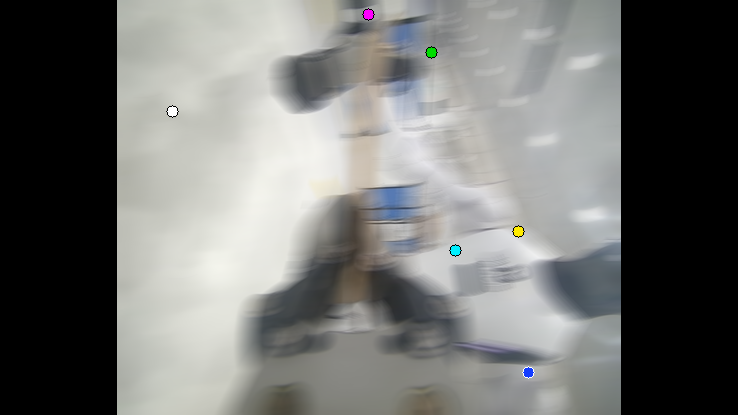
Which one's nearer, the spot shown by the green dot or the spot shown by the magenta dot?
spot shown by the magenta dot
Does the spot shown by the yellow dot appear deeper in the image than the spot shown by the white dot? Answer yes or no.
Yes.
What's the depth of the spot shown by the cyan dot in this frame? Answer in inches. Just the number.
18.2
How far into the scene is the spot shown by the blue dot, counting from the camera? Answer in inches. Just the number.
12.8
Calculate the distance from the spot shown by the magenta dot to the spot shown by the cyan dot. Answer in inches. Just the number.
19.1
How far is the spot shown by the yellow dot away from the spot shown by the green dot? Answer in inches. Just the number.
313.1
